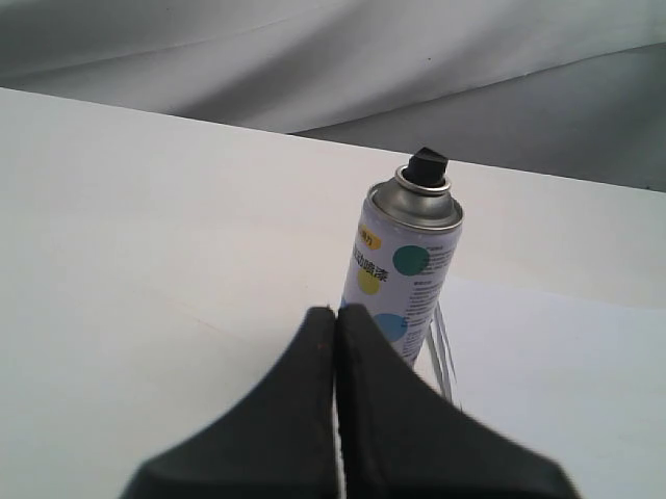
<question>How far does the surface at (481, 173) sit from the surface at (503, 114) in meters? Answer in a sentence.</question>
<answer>The surface at (503, 114) and the surface at (481, 173) are 0.300m apart.</answer>
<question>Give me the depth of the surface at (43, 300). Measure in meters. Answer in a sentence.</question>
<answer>The surface at (43, 300) lies at roughly 0.367m from the camera.</answer>
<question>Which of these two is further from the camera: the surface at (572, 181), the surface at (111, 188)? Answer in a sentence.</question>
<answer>In terms of distance to the camera, between the surface at (572, 181) and the surface at (111, 188) the larger belongs to the surface at (572, 181).</answer>
